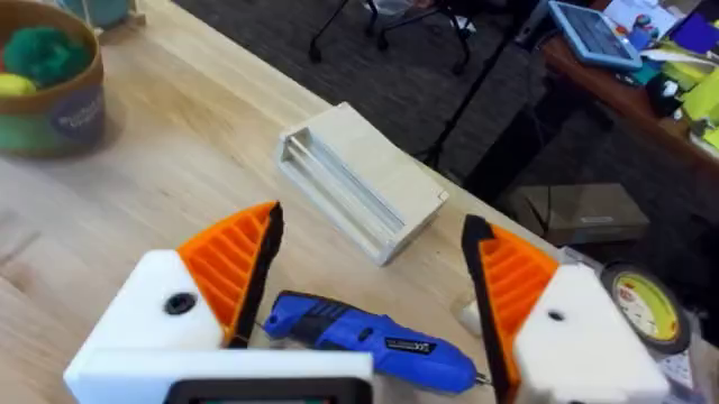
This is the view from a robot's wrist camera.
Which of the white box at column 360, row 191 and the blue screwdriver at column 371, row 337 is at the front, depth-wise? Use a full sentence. Out of the white box at column 360, row 191 and the blue screwdriver at column 371, row 337, closest to the camera is the blue screwdriver.
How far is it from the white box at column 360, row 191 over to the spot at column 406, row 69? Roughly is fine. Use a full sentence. The actual distance between the white box at column 360, row 191 and the spot at column 406, row 69 is close to 1986 millimeters.
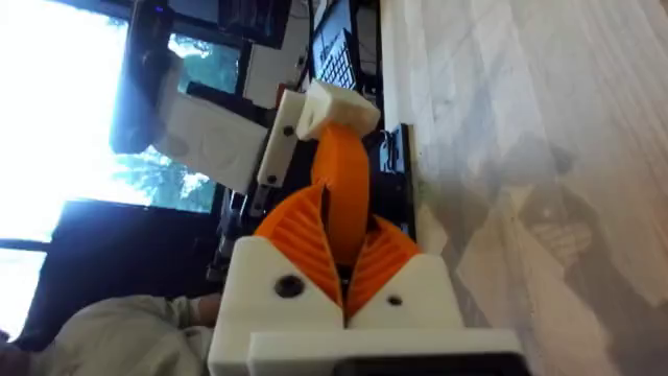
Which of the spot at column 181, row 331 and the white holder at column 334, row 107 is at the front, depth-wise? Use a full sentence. Out of the spot at column 181, row 331 and the white holder at column 334, row 107, closest to the camera is the white holder at column 334, row 107.
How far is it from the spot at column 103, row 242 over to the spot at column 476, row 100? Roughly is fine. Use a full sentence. The actual distance between the spot at column 103, row 242 and the spot at column 476, row 100 is close to 1621 millimeters.
